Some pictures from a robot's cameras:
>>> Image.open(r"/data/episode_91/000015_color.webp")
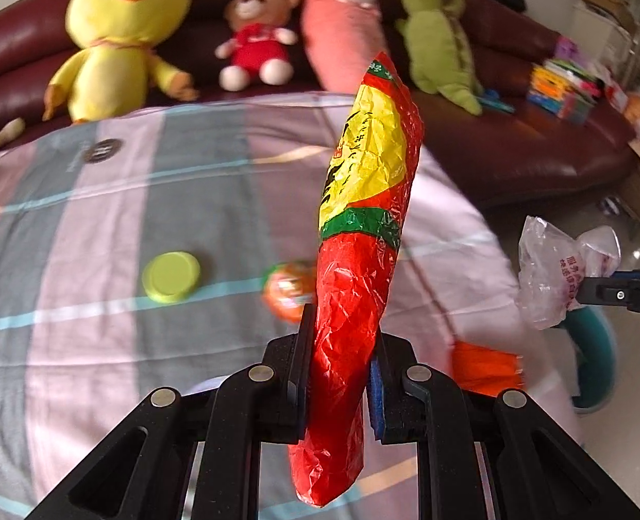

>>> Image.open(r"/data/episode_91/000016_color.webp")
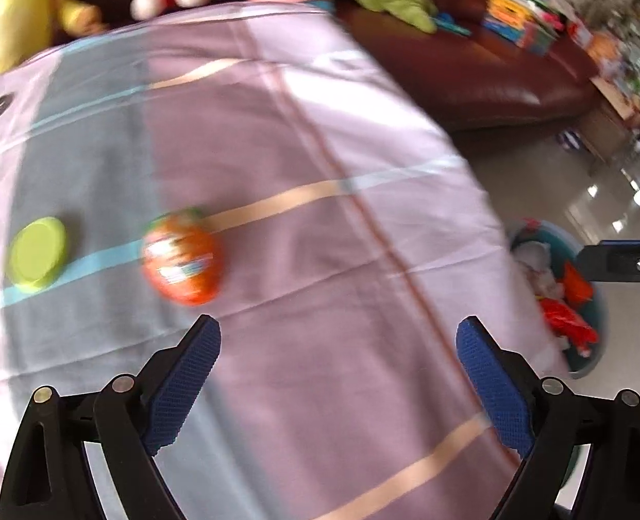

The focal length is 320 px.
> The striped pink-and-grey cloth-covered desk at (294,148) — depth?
0.264m
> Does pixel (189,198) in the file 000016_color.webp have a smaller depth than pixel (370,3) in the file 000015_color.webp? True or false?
True
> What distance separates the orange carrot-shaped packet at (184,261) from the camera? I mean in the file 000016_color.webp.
0.178m
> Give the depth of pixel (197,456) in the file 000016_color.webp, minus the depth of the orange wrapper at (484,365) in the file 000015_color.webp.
-0.091m
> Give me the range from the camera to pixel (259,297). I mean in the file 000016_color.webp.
0.196m
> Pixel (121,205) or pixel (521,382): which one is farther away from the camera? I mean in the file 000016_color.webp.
Pixel (121,205)
